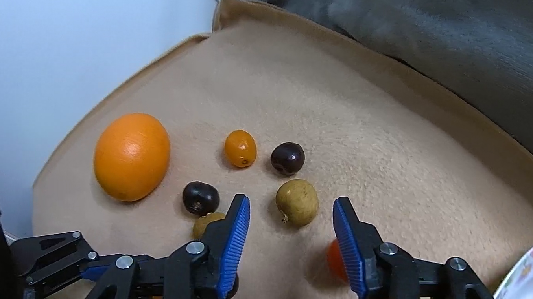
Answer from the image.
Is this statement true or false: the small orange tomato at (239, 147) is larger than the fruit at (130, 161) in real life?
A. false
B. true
A
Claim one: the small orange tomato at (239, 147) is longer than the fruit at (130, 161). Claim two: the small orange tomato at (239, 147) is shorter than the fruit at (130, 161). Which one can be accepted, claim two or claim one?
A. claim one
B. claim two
B
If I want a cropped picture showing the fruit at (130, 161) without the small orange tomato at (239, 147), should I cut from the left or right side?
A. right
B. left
A
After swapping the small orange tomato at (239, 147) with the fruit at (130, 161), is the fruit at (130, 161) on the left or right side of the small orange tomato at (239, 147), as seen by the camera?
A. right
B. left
A
